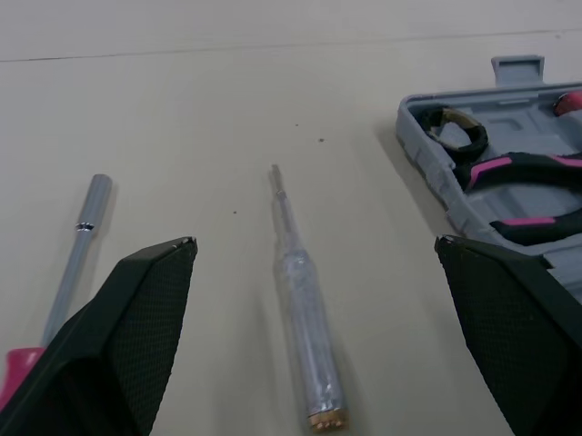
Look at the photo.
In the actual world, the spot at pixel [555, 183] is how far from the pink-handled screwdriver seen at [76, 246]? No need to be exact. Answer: 26cm
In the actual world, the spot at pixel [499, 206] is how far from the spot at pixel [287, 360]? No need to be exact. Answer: 14cm
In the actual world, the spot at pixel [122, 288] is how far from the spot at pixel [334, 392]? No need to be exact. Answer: 10cm
